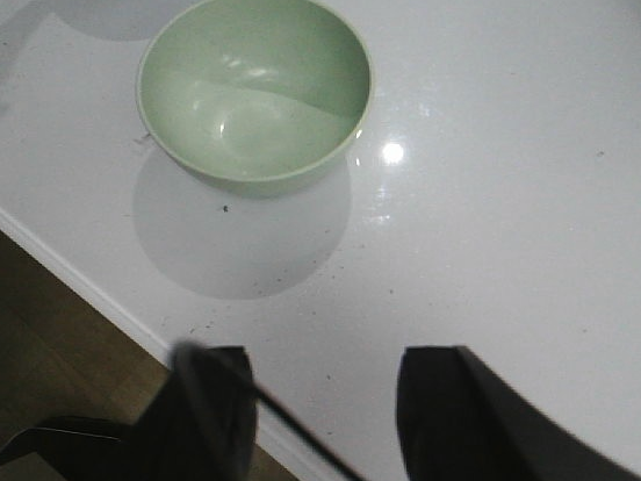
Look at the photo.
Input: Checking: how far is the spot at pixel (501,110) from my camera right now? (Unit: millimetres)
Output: 390 mm, roughly.
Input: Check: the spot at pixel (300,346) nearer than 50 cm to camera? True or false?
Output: True
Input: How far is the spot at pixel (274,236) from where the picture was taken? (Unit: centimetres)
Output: About 34.8 cm from the camera.
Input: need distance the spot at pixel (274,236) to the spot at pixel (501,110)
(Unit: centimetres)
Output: It's about 17.8 cm.
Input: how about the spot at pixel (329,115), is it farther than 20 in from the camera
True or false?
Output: False
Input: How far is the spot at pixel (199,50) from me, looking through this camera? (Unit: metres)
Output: Approximately 0.351 m.
